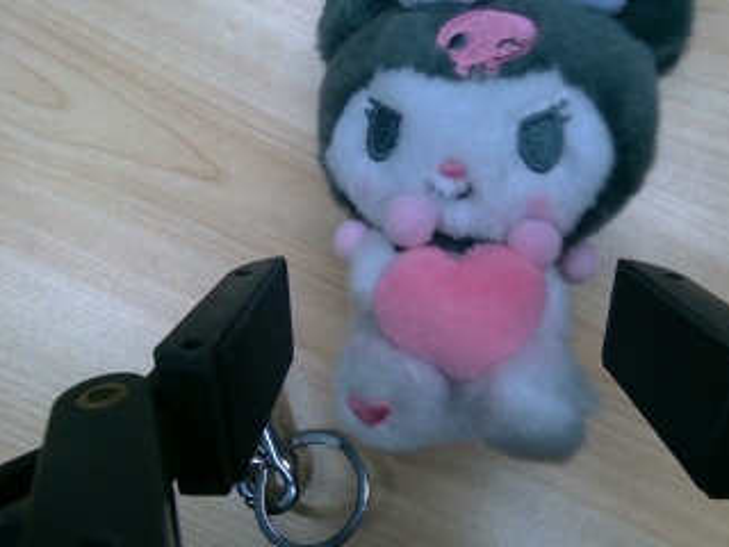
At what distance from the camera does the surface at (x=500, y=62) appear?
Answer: around 0.091 m
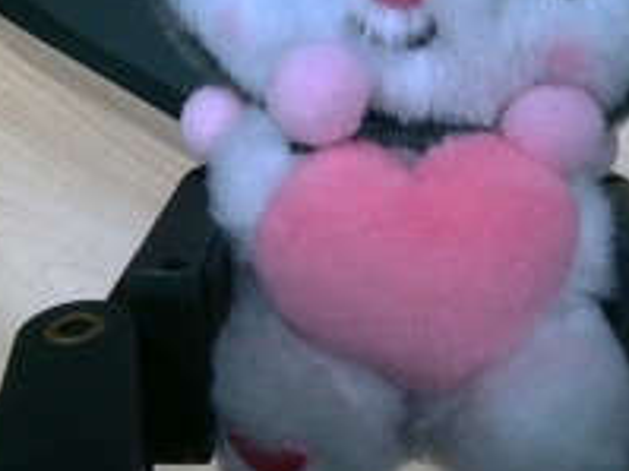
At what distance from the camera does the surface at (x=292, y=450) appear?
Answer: around 0.072 m
